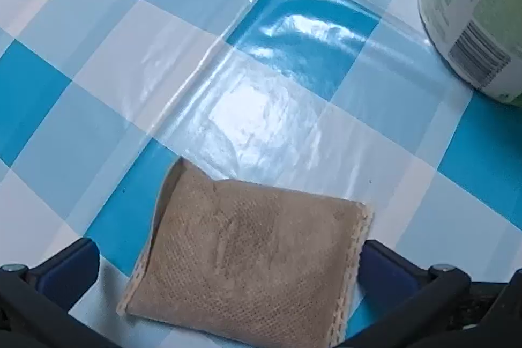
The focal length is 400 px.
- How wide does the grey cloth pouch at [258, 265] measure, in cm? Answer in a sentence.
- The estimated width of the grey cloth pouch at [258, 265] is 8.1 cm.
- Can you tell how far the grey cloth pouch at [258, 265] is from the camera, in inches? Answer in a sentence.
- The distance between the lens and the grey cloth pouch at [258, 265] is 5.6 in.
